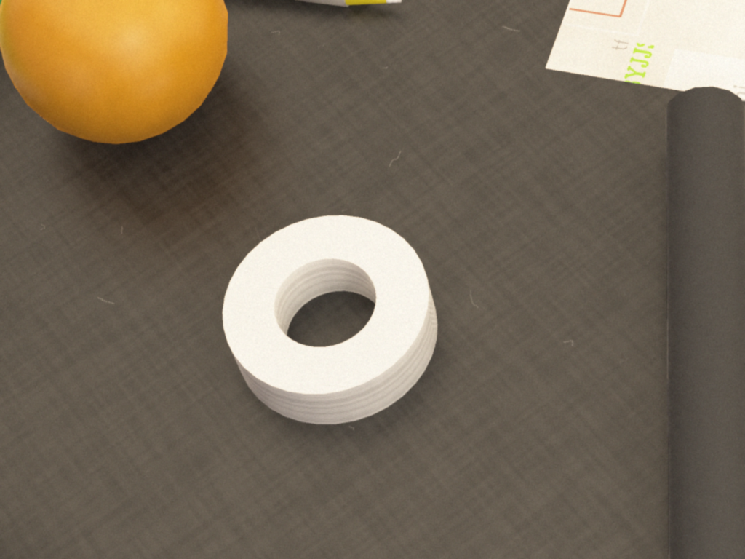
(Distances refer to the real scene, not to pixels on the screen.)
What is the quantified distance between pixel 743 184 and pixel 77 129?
215 mm

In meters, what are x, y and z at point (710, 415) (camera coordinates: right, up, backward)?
(0.095, -0.038, -0.572)

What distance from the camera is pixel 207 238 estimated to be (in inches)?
26.21

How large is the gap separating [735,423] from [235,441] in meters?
0.154

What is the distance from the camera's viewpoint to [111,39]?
2.095 feet

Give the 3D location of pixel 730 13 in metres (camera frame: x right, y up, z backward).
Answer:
(0.120, 0.089, -0.679)

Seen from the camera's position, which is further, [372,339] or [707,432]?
[372,339]

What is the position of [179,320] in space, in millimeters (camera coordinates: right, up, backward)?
(-62, -13, -650)

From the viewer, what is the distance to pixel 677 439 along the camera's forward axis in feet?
1.884

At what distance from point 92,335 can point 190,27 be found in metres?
0.104

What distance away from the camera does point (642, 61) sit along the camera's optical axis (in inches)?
26.55

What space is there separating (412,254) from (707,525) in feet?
0.428

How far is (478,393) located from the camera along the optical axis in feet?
2.025

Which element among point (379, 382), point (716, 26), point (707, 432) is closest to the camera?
point (707, 432)

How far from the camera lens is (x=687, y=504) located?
560mm

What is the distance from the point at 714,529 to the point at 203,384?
17.2 cm

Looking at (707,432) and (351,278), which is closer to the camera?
(707,432)

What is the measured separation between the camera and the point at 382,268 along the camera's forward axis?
2.050 feet

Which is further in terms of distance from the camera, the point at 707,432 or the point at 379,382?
the point at 379,382

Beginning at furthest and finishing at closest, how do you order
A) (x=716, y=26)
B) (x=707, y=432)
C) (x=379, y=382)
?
(x=716, y=26), (x=379, y=382), (x=707, y=432)

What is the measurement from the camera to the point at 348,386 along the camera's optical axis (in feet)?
1.982

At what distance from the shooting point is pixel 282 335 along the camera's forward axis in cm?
61.8
